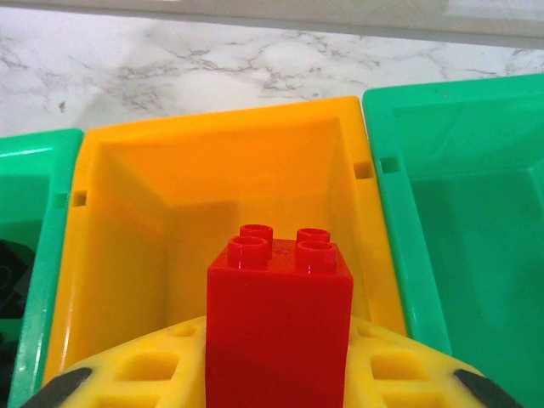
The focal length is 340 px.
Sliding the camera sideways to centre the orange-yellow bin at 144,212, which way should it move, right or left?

Left.

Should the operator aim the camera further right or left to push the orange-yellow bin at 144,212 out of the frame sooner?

Right.

